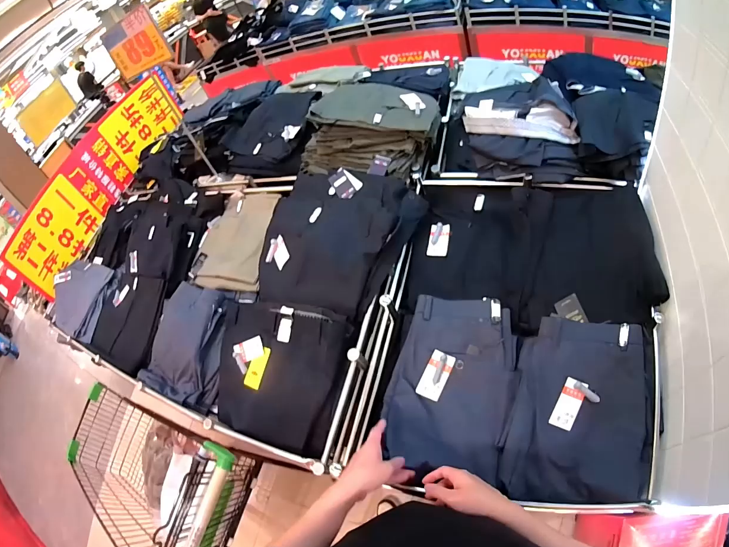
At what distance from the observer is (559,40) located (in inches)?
58.40

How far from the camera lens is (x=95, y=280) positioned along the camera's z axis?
1.174 m

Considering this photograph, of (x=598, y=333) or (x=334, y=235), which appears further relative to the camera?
(x=334, y=235)

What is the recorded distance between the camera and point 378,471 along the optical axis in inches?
17.71

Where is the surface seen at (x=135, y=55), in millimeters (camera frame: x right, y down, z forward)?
(-715, -668, 818)

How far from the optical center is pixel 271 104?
1193 mm

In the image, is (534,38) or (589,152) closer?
(589,152)

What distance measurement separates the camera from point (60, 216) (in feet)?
3.867

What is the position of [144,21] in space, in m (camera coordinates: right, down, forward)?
(-0.628, -0.705, 0.706)

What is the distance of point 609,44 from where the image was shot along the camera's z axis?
136.0cm

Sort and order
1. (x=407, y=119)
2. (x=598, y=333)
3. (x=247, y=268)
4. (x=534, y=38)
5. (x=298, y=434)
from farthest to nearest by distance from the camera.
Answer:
(x=534, y=38) → (x=247, y=268) → (x=407, y=119) → (x=298, y=434) → (x=598, y=333)

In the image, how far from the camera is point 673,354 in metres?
0.465

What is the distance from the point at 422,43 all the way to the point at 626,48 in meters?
1.221

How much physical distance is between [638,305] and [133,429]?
1611mm

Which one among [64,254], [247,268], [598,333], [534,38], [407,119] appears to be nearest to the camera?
[598,333]

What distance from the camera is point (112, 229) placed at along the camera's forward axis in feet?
4.070

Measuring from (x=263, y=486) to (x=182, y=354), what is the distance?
857 millimetres

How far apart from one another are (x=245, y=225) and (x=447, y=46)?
1.585 metres

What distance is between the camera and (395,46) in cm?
186.5

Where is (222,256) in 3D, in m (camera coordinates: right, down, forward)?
(-0.425, -0.049, 1.037)

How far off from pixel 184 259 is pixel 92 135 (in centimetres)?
93.6

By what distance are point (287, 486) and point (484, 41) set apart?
94.51 inches

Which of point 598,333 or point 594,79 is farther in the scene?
point 594,79
